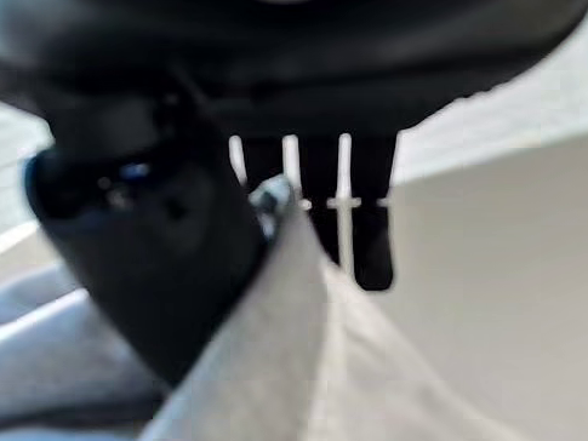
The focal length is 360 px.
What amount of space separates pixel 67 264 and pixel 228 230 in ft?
0.09

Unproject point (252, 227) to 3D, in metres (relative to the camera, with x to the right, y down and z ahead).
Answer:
(-0.008, 0.001, 0.070)

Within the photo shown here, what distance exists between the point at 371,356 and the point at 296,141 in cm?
7.3

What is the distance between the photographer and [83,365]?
0.10m

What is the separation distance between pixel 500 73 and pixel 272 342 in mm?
64

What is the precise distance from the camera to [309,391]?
85 mm

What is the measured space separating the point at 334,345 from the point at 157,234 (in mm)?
60

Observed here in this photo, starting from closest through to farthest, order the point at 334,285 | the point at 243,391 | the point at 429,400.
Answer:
1. the point at 243,391
2. the point at 334,285
3. the point at 429,400

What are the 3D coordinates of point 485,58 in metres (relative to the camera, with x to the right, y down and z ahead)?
(0.030, -0.026, 0.056)

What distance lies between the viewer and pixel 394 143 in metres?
0.11

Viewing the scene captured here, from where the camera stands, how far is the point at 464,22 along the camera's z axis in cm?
4.9

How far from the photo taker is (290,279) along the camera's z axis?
0.258 ft

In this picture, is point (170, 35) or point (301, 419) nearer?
point (170, 35)

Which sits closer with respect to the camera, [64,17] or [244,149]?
[64,17]

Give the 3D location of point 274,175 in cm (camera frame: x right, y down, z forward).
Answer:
(-0.6, -1.5, 12.0)

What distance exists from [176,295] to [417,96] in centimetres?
5.4

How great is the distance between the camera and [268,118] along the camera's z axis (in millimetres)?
73

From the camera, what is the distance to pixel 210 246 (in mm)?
63

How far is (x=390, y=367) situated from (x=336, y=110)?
10.0 centimetres

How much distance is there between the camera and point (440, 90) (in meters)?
0.06

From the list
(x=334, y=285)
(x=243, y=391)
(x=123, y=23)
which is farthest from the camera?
(x=334, y=285)

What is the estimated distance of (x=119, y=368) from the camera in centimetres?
11.1

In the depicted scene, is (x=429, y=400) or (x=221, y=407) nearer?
(x=221, y=407)
